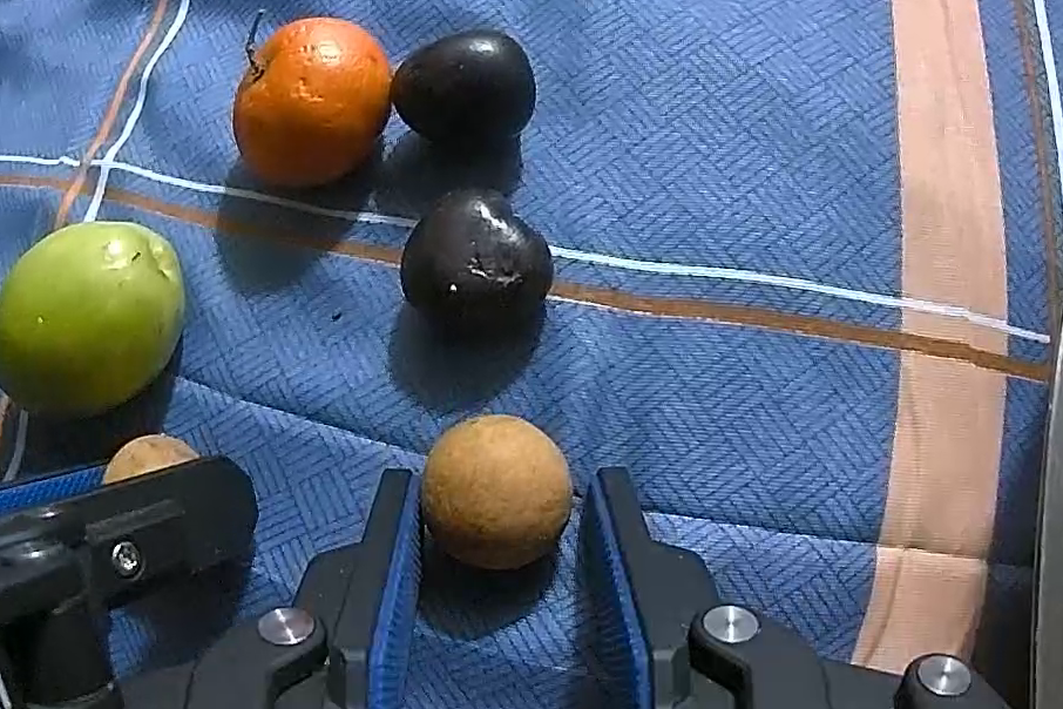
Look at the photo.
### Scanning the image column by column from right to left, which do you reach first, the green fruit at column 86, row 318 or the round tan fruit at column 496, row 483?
the round tan fruit

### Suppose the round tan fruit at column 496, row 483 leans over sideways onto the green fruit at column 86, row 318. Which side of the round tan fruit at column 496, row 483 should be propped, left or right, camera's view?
left

